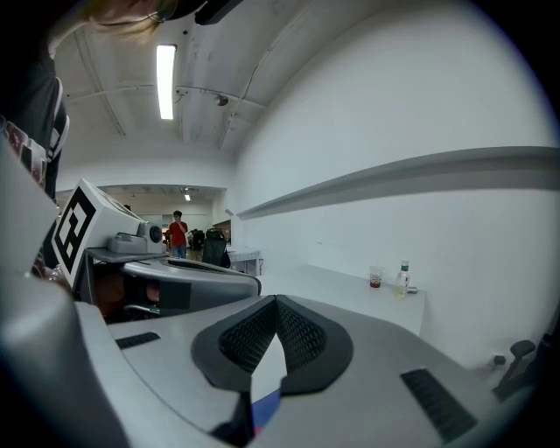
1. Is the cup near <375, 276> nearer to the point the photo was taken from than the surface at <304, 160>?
Yes.
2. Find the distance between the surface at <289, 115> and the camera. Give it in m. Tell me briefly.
The camera is separated from the surface at <289, 115> by 1.289 meters.
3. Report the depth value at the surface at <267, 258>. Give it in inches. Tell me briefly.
The depth of the surface at <267, 258> is 82.2 inches.
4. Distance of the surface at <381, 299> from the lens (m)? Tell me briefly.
The estimated depth of the surface at <381, 299> from the camera is 0.538 meters.
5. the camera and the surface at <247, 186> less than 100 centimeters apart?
No.
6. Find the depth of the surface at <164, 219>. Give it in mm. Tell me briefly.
The camera is separated from the surface at <164, 219> by 4947 millimeters.
